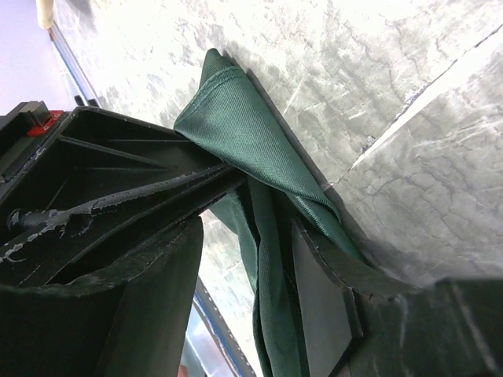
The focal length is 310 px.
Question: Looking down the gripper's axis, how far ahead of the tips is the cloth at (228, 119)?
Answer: Around 2.9 cm

